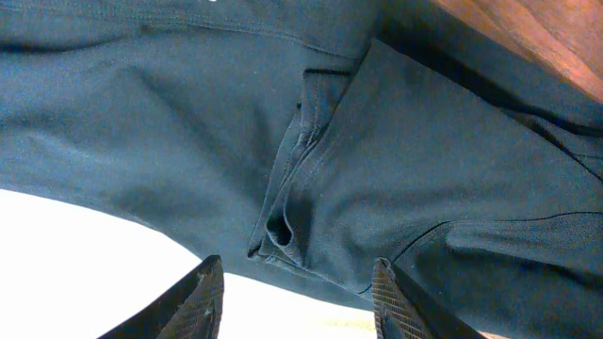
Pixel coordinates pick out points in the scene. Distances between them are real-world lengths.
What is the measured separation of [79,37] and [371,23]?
0.16 metres

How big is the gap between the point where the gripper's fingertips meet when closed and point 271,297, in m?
0.14

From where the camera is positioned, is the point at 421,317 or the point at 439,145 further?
the point at 439,145

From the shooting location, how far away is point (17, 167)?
0.626ft

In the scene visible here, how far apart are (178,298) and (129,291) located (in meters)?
0.20

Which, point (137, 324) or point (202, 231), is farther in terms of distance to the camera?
point (202, 231)

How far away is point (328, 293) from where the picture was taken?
0.22 metres

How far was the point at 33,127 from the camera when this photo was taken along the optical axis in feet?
0.59

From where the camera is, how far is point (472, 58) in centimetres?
17.3

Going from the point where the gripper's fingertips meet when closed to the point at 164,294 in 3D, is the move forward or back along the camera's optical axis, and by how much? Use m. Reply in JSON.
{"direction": "back", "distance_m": 0.026}

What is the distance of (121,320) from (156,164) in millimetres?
143

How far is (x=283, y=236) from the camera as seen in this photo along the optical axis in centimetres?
19.2

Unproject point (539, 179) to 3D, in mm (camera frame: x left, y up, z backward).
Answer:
(-147, -7, -185)

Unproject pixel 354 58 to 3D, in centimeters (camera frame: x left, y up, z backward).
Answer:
(-3.2, 6.2, -17.4)

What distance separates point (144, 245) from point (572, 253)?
0.29 m

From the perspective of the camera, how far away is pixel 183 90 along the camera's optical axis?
178 millimetres

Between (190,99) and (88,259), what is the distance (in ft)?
0.47

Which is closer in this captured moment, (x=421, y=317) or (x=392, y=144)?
(x=421, y=317)

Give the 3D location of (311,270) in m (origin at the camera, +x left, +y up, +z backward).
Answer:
(-0.008, -0.068, -0.201)

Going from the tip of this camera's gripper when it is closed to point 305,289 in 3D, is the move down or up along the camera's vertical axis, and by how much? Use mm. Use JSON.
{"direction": "down", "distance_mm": 54}

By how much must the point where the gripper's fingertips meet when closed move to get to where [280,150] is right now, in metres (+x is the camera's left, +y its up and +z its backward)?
(0.011, 0.046, -0.088)

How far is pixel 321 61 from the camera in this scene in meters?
0.17

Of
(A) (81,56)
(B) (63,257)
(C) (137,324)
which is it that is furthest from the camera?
(B) (63,257)

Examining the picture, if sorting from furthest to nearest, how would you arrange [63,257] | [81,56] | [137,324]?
[63,257]
[81,56]
[137,324]

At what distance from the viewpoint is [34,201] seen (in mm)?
204

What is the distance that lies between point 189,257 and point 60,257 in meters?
0.09

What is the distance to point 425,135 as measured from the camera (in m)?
0.18
